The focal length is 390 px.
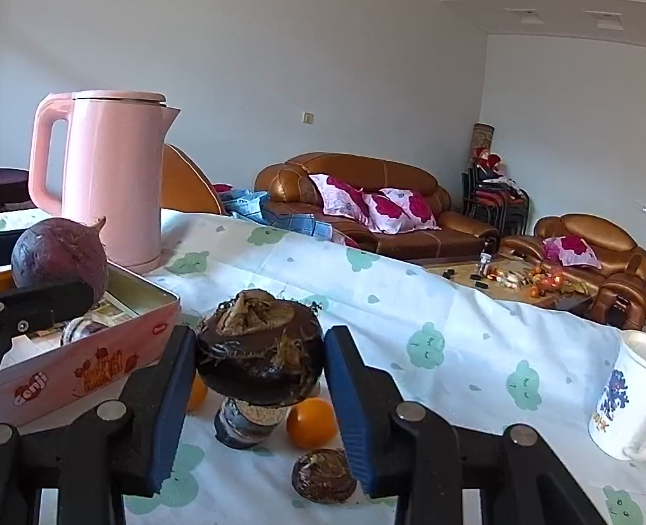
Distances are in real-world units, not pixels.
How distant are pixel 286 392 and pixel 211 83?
272.6cm

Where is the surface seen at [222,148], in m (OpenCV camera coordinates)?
(-0.700, -0.809, 2.618)

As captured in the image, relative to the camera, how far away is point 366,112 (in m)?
3.28

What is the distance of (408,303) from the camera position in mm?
446

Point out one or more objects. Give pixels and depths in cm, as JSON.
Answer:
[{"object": "dark brown bulb", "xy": [261, 351], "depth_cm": 10.9}, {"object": "tablecloth", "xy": [476, 370], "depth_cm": 38.1}]

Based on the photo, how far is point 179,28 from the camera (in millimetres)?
2128

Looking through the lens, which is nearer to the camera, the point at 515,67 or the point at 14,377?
the point at 14,377

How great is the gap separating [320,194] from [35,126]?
90.53 inches

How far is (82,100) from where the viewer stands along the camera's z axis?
36.6 cm

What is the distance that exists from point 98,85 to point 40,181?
2.10m

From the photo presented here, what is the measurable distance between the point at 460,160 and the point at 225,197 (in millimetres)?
3513

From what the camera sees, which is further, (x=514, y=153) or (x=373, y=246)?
(x=514, y=153)

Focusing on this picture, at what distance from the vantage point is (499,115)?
161.97 inches

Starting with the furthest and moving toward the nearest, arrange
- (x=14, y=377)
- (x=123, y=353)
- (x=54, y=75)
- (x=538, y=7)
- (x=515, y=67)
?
(x=515, y=67) → (x=538, y=7) → (x=54, y=75) → (x=123, y=353) → (x=14, y=377)

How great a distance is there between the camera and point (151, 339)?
28.7 centimetres

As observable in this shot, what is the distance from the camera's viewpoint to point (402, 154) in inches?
145.00

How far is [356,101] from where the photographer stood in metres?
3.18

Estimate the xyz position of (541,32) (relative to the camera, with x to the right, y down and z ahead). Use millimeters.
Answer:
(2673, -2523, 3426)
